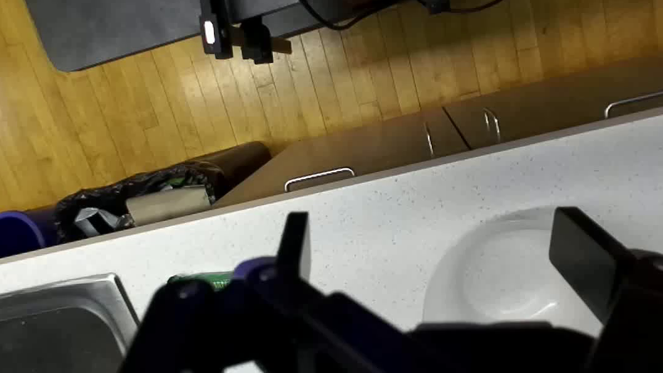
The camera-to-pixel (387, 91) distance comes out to 1.321 m.
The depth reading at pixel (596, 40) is 1.193 m.
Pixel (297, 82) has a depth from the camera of 1.360 m.
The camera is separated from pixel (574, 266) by 0.141 m.
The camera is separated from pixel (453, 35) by 1.249 m.
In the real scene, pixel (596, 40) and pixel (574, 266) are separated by 1.304 m, point to point.
